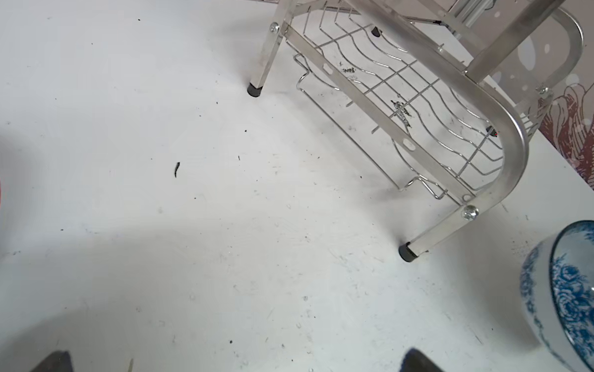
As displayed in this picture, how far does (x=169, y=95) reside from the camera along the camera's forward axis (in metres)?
0.329

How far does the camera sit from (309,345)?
0.861ft

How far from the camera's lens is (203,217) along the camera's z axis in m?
0.275

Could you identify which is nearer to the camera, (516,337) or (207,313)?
(207,313)

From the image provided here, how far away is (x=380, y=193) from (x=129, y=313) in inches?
10.84

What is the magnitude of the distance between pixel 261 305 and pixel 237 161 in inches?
5.07

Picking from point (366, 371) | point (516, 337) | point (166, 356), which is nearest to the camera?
point (166, 356)

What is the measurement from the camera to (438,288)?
1.152 ft

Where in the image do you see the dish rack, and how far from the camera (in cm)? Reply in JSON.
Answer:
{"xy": [511, 141], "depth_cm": 25.3}

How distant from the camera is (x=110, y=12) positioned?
14.01 inches

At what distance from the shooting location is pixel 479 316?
1.167 feet

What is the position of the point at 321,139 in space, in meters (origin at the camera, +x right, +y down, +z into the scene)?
(0.024, -0.050, 0.393)

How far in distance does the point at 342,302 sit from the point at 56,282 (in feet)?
0.719

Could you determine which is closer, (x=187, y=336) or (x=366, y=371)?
(x=187, y=336)

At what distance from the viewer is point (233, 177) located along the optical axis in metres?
0.311

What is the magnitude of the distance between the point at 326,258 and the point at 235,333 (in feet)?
0.348

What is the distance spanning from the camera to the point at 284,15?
0.313 m

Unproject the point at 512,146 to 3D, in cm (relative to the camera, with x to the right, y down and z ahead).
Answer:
(13.9, -2.5, 25.4)
